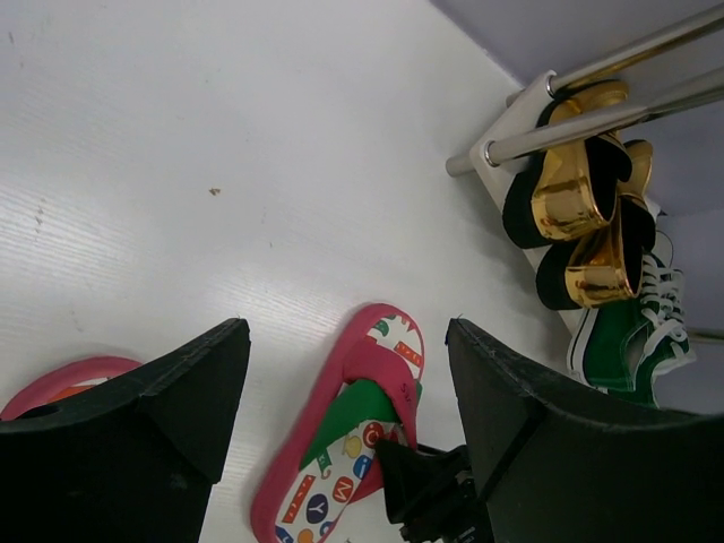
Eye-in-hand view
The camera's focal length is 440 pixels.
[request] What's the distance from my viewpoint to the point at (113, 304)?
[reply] 35.2 cm
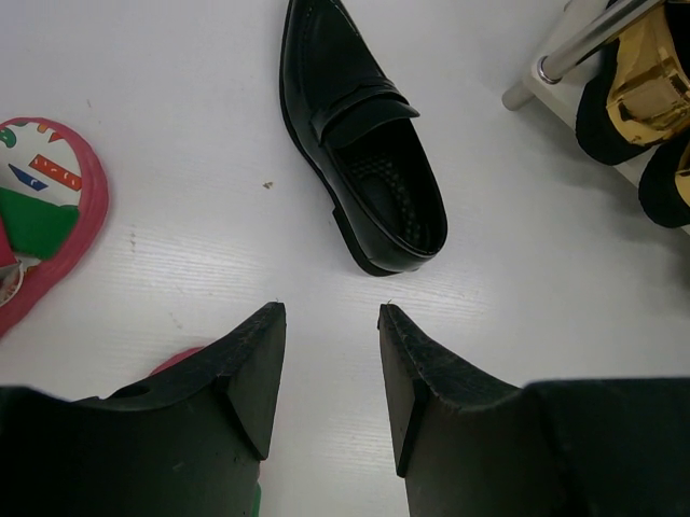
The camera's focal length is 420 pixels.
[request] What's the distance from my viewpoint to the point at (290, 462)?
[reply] 39.2 cm
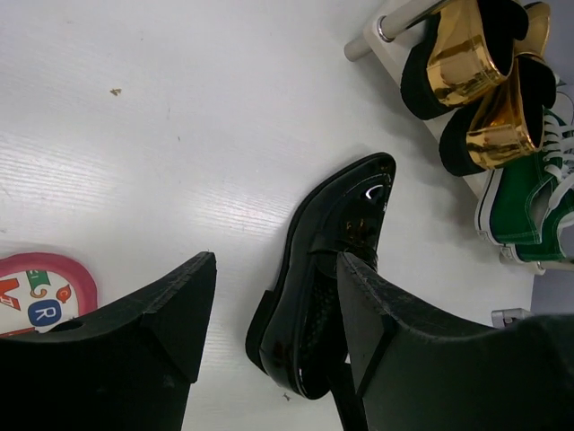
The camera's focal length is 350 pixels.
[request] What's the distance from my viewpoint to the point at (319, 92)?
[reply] 44.3 cm
